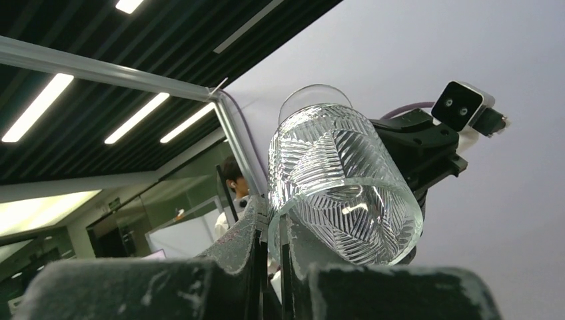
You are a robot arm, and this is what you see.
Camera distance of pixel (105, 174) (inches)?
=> roughly 158.0 inches
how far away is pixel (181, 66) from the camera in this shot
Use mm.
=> roughly 2499 millimetres
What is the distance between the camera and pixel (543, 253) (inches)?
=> roughly 22.4 inches
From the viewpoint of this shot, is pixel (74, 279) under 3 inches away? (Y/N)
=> Y
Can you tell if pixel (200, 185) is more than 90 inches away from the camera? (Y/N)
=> Y
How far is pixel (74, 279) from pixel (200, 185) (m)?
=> roughly 4.272 metres
